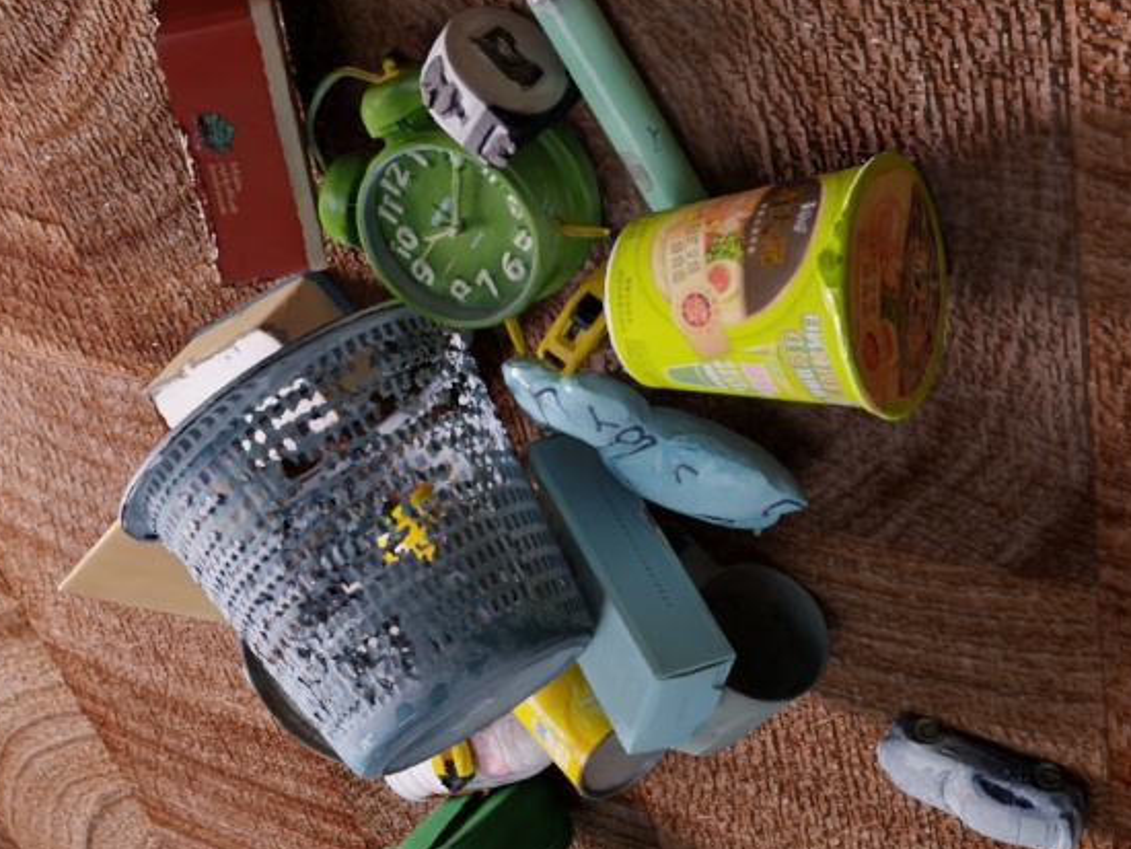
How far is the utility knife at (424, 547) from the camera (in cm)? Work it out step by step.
Edges: (407, 490), (451, 793)
True size across the line of sight ≈ 20.7 cm
Size in pixels = √((451 - 407)² + (793 - 490)²) = 306 px
Focal length ≈ 1890 px
Depth = focal length × true size / size in pixels = 1890 × 20.7 / 306 = 127.9 cm
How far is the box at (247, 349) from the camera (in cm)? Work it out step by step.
Edges: (151, 404), (337, 281)
True size across the line of sight ≈ 13.8 cm
Size in pixels = √((337 - 151)² + (404 - 281)²) = 223 px
Depth = focal length × true size / size in pixels = 1890 × 13.8 / 223 = 117.0 cm
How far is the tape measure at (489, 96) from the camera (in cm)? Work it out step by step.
Edges: (448, 20), (542, 132)
True size across the line of sight ≈ 6.8 cm
Size in pixels = √((542 - 448)² + (132 - 20)²) = 146 px
Depth = focal length × true size / size in pixels = 1890 × 6.8 / 146 = 88.0 cm
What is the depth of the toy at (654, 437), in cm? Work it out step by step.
Edges: (503, 371), (805, 506)
True size across the line of sight ≈ 17.5 cm
Size in pixels = √((805 - 503)² + (506 - 371)²) = 331 px
Depth = focal length × true size / size in pixels = 1890 × 17.5 / 331 = 99.9 cm
